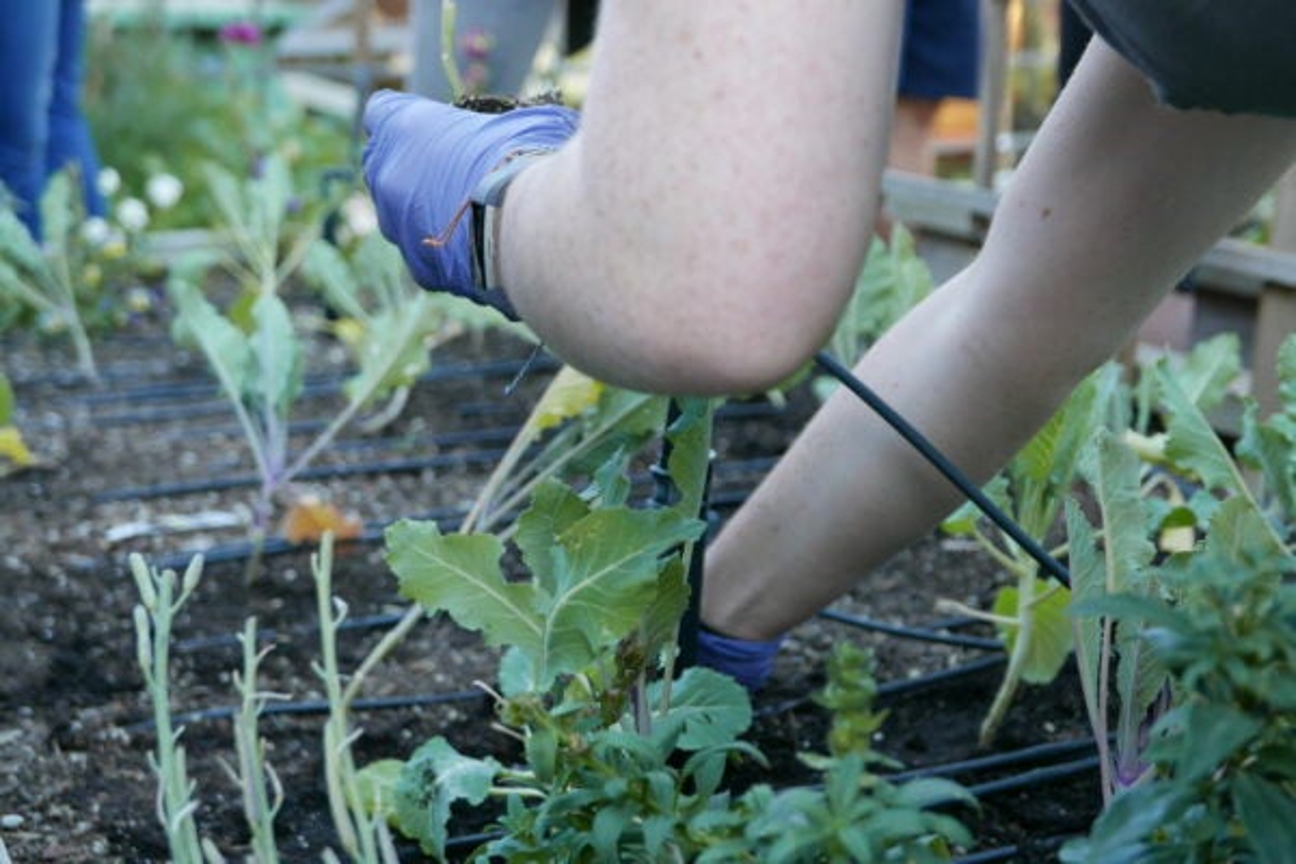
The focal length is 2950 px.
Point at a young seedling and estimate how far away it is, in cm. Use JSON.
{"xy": [1035, 517], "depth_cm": 197.3}
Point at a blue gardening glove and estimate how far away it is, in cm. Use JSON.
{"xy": [448, 180], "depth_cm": 152.5}
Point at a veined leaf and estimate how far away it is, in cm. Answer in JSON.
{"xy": [1083, 592], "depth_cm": 158.8}
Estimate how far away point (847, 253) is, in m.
1.339
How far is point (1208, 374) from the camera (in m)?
2.239
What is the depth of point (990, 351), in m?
1.708
